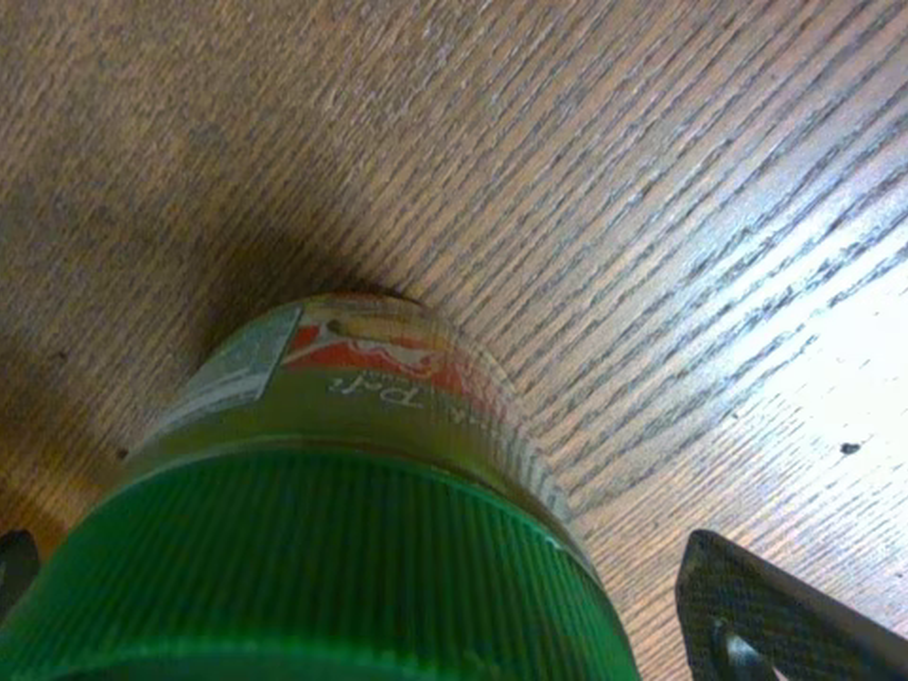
how much do i slide the jaws over and up or down so they're lined up on the green-lidded jar
Give it in inches. -> 0.1 in left, then 1.5 in up
How far does the green-lidded jar lie from the point of view of this shot, in inches? -> 1.8 in
